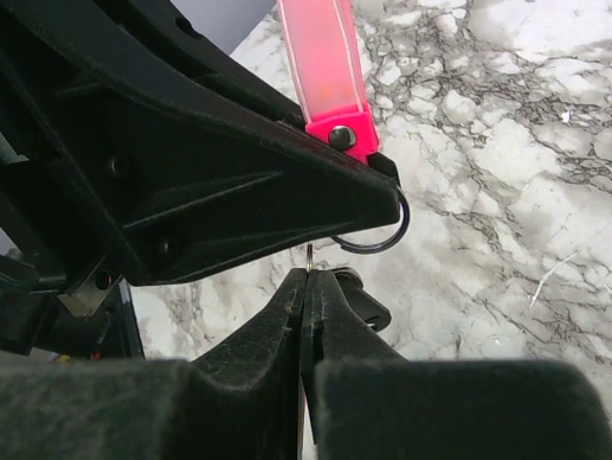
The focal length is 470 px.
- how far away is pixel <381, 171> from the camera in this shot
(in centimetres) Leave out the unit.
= 13.8
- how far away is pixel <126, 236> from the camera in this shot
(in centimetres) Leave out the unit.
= 13.6
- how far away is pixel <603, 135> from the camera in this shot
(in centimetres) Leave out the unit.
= 28.0
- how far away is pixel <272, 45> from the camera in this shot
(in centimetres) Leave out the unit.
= 58.8
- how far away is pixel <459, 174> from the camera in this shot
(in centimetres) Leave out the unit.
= 33.3
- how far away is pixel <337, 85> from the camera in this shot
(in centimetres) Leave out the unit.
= 12.7
